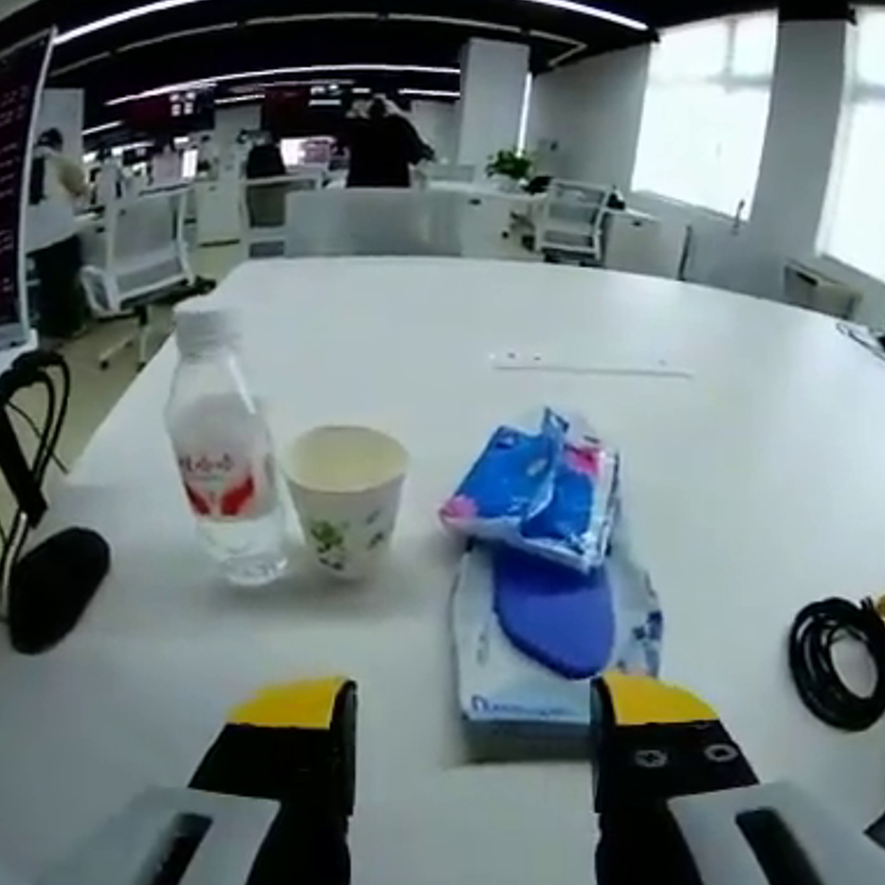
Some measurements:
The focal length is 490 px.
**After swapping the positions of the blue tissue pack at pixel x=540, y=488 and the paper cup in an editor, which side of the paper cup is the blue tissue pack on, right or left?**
left

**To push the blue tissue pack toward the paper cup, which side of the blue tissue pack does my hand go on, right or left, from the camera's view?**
right

